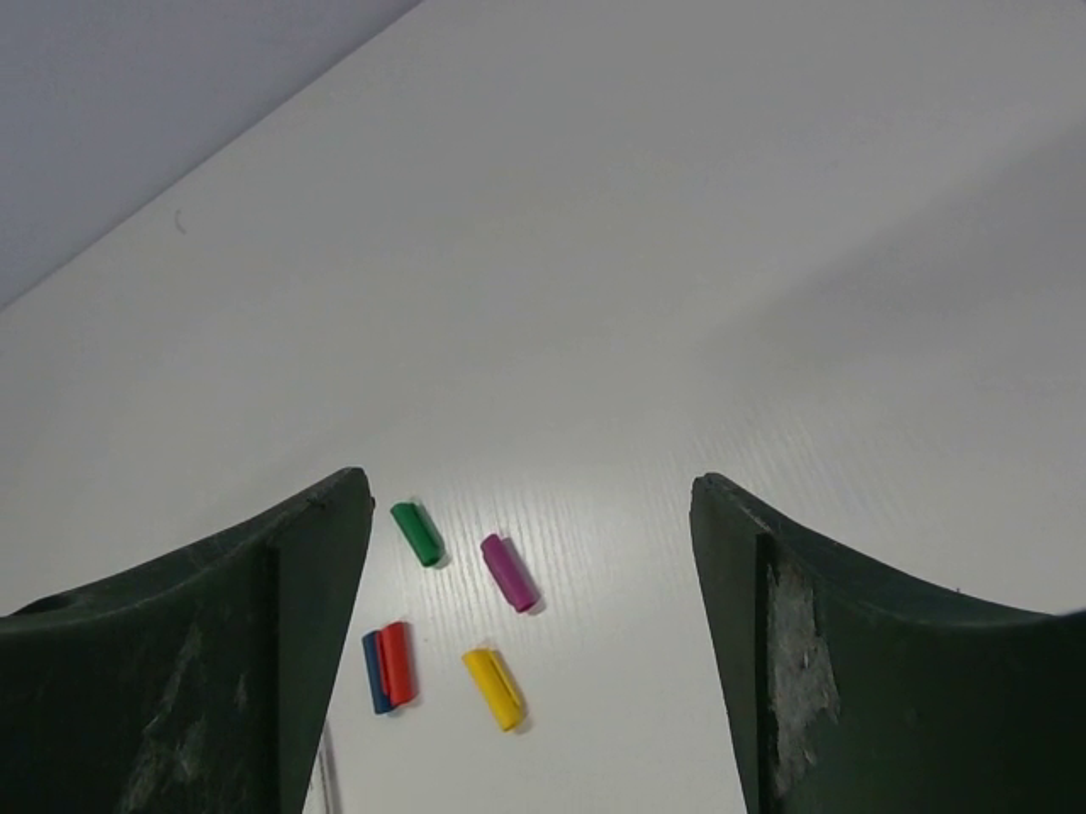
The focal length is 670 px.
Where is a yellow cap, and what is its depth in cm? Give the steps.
Pixel: (484, 665)
Edges: (476, 649), (517, 723)
Size in pixels = √((517 - 476)² + (723 - 649)²) = 85 px
True size ≈ 4.0 cm
Depth = focal length · true size / size in pixels = 670 · 4.0 / 85 = 31.5 cm
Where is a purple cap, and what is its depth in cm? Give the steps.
Pixel: (499, 555)
Edges: (489, 536), (529, 608)
Size in pixels = √((529 - 489)² + (608 - 536)²) = 82 px
True size ≈ 4.3 cm
Depth = focal length · true size / size in pixels = 670 · 4.3 / 82 = 35.1 cm
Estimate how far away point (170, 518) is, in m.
0.484
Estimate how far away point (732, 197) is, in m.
0.354
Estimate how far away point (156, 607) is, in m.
0.073
